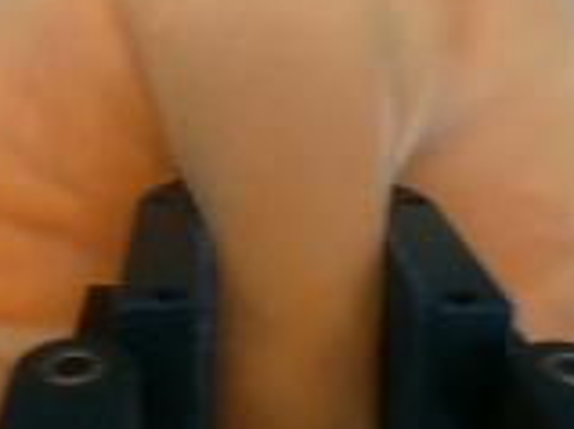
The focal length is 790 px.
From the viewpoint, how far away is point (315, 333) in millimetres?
105

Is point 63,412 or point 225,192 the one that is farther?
point 225,192

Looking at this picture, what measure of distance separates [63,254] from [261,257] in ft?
0.17

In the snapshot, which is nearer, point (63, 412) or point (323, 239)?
point (63, 412)

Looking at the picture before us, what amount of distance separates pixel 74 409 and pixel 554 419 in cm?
4.1

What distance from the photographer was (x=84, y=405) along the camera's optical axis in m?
0.07

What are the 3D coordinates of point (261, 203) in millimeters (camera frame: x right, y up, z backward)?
(-4, 2, -111)

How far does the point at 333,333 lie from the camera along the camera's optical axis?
10.6 cm

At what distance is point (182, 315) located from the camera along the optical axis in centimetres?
7.9

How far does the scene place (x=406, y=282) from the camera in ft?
0.30

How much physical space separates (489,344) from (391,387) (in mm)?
16

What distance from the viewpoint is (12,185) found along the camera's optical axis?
14.0 cm

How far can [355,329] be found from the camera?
106 millimetres

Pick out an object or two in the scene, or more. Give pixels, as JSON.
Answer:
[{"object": "plush toy", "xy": [287, 52]}]

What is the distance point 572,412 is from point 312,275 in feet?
0.14

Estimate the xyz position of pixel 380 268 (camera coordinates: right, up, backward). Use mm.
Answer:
(12, -7, -108)

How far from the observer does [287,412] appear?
105mm
